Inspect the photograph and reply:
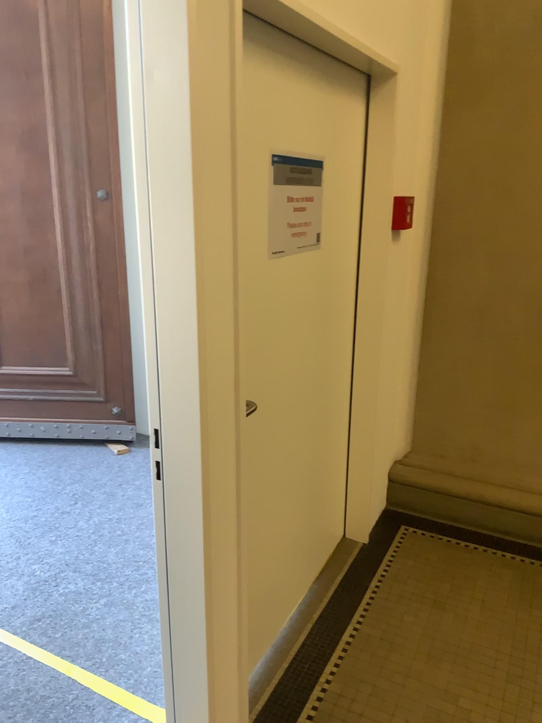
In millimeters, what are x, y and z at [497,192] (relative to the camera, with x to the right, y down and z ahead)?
(986, -701, 2605)

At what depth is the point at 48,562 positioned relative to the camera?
2.59 meters

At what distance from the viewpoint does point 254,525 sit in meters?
1.89

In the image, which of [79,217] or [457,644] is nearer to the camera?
[457,644]

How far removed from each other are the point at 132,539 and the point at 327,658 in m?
1.08

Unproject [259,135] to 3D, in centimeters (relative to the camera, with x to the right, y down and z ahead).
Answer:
(-3, -58, 161)

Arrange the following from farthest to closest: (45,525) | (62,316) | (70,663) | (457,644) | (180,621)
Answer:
(62,316) → (45,525) → (457,644) → (70,663) → (180,621)

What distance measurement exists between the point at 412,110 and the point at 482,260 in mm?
724

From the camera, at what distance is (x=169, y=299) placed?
1232 millimetres

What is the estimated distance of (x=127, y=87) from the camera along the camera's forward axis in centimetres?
119

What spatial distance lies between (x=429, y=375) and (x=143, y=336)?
1.97m

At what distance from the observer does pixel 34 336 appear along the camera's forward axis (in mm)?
3559

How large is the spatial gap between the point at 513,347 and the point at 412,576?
3.64ft

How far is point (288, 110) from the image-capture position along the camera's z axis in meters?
1.76

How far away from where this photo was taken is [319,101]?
1.96m

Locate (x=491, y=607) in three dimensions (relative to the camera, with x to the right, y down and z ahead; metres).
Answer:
(0.87, 1.00, 2.36)

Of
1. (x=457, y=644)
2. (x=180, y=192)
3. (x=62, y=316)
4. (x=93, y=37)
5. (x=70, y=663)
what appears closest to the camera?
(x=180, y=192)

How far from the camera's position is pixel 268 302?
1.77 metres

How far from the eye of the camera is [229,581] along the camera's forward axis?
5.03ft

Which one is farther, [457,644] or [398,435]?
[398,435]

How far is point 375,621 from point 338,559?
1.28 feet

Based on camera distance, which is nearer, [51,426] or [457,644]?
[457,644]

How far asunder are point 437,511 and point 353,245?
145 centimetres
